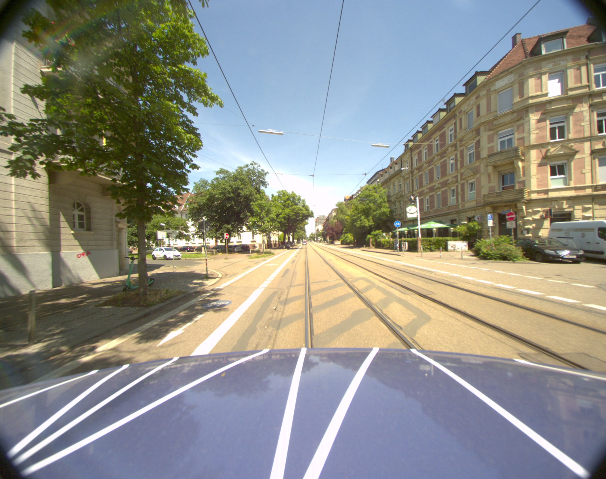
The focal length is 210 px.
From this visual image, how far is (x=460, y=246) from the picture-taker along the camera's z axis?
792 inches

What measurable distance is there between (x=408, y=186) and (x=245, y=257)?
2842cm

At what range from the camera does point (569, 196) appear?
16.5 metres

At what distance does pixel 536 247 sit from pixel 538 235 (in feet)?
20.5

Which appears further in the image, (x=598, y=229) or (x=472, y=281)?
(x=598, y=229)

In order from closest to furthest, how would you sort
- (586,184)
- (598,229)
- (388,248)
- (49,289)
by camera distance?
(49,289) → (598,229) → (586,184) → (388,248)

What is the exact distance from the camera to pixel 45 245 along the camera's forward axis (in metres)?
7.34

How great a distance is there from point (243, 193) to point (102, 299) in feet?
75.1

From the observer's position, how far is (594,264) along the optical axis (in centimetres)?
1203

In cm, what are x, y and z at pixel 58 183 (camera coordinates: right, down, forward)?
(-884, -209, 766)

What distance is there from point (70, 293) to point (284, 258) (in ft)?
48.5

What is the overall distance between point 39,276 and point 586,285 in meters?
18.4

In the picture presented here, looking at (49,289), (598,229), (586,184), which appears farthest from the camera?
(586,184)

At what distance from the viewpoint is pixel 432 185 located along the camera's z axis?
2824 centimetres

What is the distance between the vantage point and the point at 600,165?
52.8 ft

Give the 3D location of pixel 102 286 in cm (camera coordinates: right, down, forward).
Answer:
(-830, 182, 877)

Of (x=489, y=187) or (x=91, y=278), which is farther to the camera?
(x=489, y=187)

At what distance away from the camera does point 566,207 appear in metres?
16.6

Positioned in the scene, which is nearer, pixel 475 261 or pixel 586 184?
pixel 475 261

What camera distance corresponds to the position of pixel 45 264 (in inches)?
288

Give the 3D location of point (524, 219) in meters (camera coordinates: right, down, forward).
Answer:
(18.35, -1.84, 17.73)

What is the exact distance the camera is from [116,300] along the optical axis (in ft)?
20.9

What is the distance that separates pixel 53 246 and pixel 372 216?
40445 millimetres
